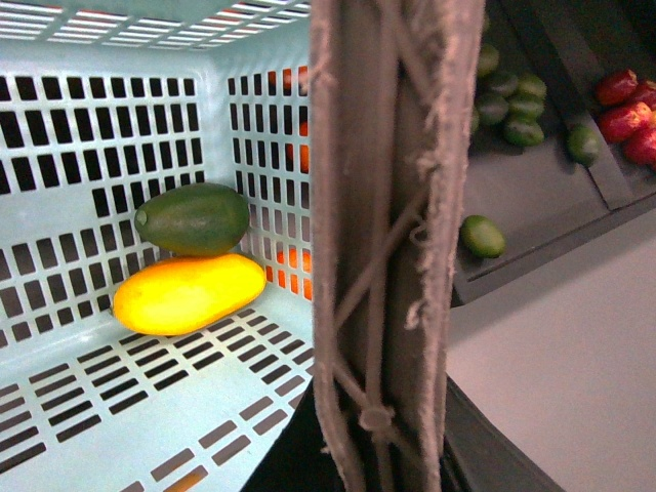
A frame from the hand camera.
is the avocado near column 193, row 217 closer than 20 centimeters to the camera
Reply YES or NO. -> NO
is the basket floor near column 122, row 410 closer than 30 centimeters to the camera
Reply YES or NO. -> YES
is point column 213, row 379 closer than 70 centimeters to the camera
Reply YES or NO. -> YES
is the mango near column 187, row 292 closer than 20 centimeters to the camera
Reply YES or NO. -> NO
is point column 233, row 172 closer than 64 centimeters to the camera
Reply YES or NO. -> YES
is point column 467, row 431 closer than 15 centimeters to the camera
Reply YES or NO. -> YES
